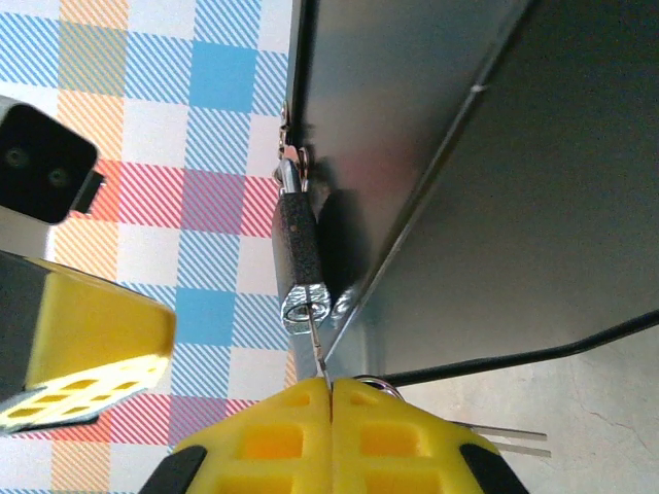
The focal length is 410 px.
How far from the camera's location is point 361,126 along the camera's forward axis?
0.329 ft

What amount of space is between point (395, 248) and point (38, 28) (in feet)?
2.152

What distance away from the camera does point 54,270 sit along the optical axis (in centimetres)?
12.4

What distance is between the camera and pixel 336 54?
111 millimetres

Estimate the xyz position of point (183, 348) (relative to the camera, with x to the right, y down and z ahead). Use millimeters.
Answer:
(-215, 153, 616)

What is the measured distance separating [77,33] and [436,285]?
0.630 m

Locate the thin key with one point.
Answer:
(317, 353)

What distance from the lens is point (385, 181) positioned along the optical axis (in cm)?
9.1

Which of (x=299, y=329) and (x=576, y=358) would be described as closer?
(x=299, y=329)

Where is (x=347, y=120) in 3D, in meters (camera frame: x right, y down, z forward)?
(0.006, -0.034, 0.108)

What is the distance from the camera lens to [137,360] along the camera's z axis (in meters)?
0.126

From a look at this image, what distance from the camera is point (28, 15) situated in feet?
1.728

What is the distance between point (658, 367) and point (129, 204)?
59.4cm

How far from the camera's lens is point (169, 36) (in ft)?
1.794

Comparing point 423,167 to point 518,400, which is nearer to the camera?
point 423,167

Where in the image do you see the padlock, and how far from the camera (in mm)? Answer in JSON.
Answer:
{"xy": [300, 258], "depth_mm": 115}

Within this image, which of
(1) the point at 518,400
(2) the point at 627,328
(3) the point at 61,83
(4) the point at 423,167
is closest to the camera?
(4) the point at 423,167

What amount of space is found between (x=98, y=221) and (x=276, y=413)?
1.952 ft

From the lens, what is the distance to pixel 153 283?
1.955ft
